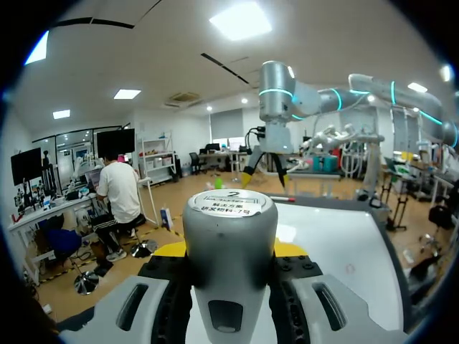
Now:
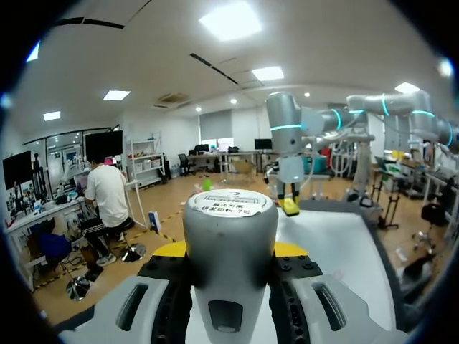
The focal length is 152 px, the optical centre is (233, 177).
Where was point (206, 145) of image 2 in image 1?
[217, 144]
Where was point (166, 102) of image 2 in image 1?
[176, 101]
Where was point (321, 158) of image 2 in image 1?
[332, 158]
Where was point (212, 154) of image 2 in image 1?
[223, 153]
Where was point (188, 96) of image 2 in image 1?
[199, 95]
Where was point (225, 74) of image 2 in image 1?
[236, 74]
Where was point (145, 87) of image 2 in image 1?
[156, 86]
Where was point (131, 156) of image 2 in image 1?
[142, 154]
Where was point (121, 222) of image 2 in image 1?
[133, 218]
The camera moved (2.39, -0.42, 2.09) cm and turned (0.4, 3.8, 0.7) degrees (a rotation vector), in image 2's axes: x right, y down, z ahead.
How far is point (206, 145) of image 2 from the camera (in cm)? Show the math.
In image 1: (217, 144)
Lens distortion: small
Without the rotation = (217, 144) rotated by (-0.4, -3.8, -0.7) degrees = (206, 145)
Parallax in x = 206 - 206 = 0 px, too small to triangulate
Depth by eye ≈ 572.4 cm
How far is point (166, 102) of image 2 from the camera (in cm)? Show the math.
In image 1: (176, 101)
Lens distortion: too large to triangulate
Depth by eye ≈ 389.7 cm
